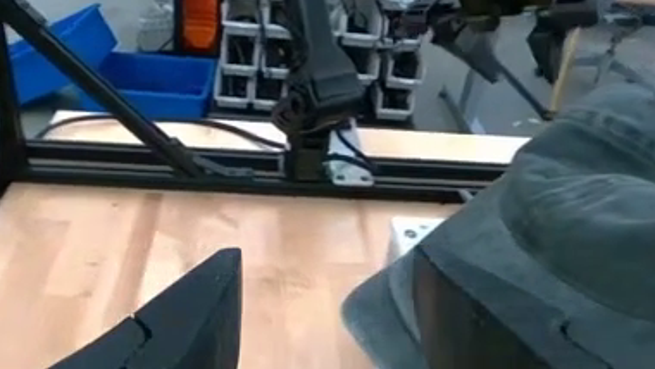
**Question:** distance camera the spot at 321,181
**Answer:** The camera is 0.698 m from the spot at 321,181.

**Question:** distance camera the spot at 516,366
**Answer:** The camera is 0.072 m from the spot at 516,366.

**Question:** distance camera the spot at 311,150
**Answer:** The camera is 0.672 m from the spot at 311,150.

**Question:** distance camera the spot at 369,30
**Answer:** The camera is 2.259 m from the spot at 369,30.

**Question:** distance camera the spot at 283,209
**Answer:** The camera is 0.672 m from the spot at 283,209.

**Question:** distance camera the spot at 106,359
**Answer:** The camera is 0.060 m from the spot at 106,359.

